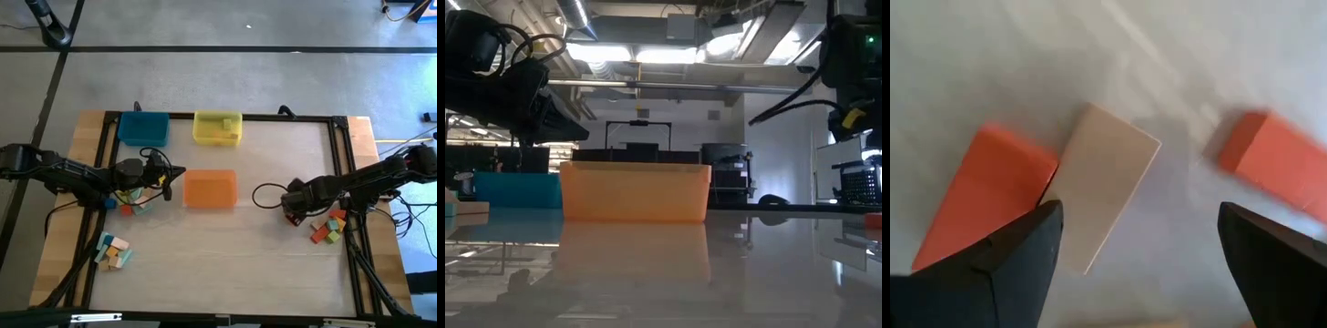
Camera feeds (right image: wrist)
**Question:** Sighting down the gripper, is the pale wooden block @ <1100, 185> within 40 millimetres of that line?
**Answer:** yes

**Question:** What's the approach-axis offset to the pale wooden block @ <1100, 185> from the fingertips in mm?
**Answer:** about 6 millimetres

